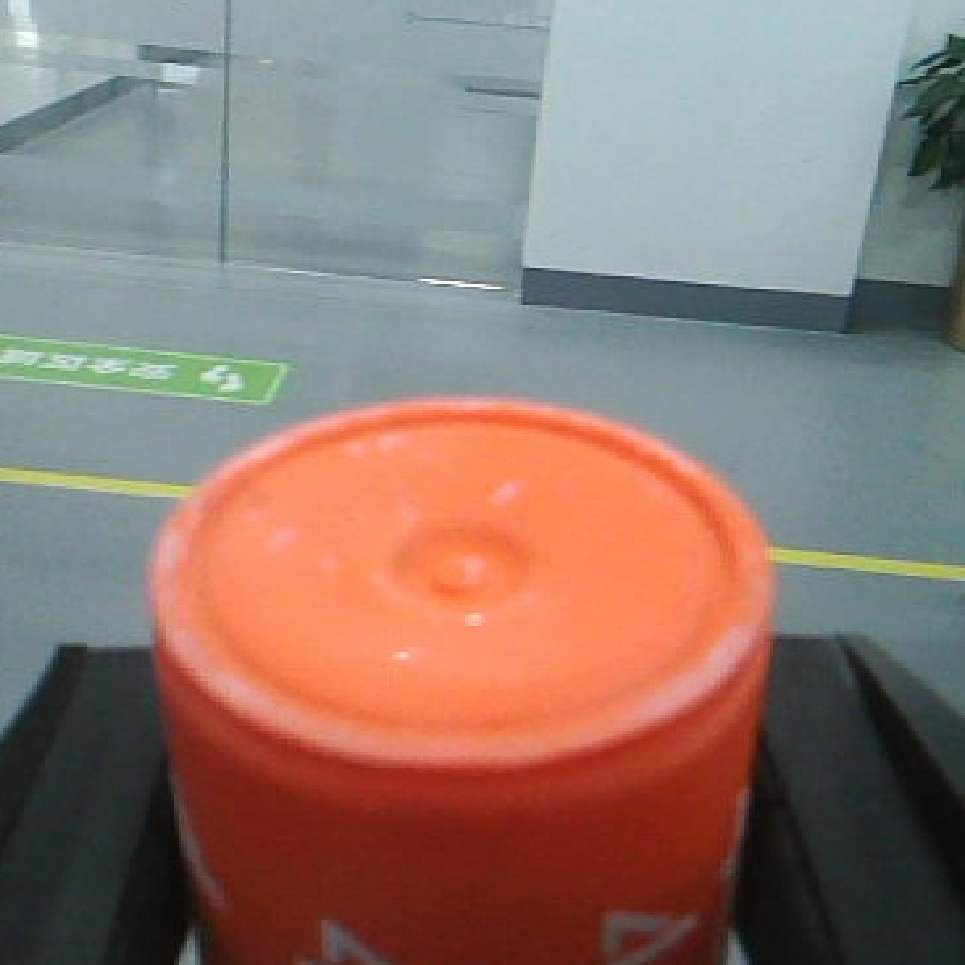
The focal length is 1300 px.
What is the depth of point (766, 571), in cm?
8.7
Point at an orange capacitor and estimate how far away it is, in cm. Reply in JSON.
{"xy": [464, 706], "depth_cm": 7.6}
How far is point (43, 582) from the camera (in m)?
2.19
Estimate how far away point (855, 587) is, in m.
2.43
